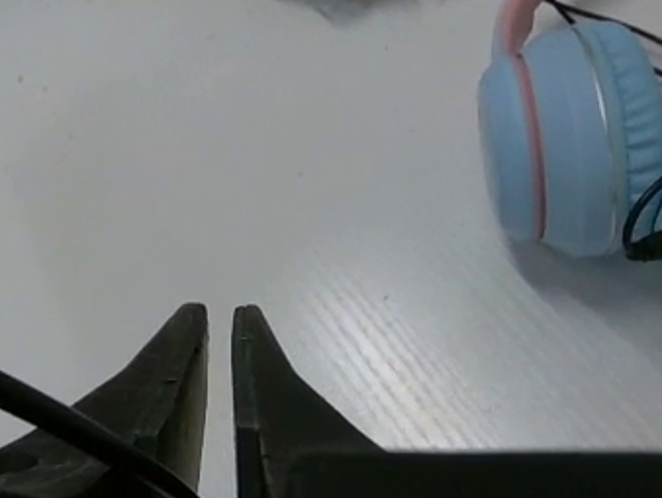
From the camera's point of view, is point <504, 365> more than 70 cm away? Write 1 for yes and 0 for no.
0

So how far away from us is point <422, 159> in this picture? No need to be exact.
About 35 cm

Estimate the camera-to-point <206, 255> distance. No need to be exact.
About 36 cm

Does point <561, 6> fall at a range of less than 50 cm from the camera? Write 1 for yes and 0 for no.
1

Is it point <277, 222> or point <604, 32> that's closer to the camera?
Point <604, 32>

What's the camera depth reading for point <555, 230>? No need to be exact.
About 27 cm

